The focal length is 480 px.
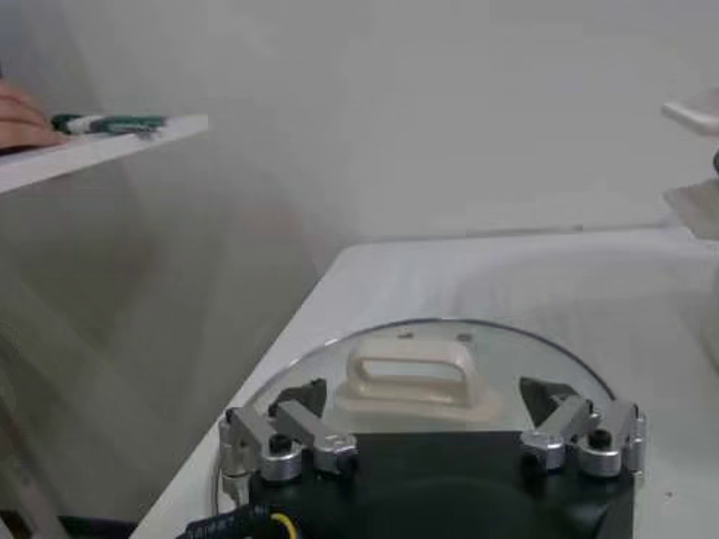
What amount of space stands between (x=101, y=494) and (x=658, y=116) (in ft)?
4.299

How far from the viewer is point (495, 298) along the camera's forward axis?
488 mm

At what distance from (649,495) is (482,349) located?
0.558 ft

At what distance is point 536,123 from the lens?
0.578 m

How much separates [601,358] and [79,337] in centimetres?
91.8

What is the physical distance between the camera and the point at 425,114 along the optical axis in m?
0.612

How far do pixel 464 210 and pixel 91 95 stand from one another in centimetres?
56.6

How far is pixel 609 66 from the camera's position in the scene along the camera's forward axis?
0.532m

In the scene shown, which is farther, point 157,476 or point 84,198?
point 157,476

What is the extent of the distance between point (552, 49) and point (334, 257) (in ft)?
1.314

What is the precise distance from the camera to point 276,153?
27.11 inches

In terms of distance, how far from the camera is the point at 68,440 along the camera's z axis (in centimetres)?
108.2

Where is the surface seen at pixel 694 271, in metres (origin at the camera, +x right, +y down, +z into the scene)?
(0.347, 0.002, 0.466)

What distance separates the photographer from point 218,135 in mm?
702

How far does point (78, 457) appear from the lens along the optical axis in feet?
3.604

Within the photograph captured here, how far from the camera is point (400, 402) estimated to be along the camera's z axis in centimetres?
32.5

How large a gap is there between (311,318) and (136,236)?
0.443 m

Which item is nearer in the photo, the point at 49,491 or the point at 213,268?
the point at 213,268

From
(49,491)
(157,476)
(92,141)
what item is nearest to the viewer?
(92,141)

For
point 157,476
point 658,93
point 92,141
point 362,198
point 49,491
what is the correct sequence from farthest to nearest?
point 49,491 → point 157,476 → point 362,198 → point 658,93 → point 92,141

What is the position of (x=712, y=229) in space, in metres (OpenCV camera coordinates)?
(0.206, -0.024, 0.262)

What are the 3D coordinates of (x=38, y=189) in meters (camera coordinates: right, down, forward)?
(-0.522, -0.130, 0.828)

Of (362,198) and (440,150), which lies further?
(362,198)
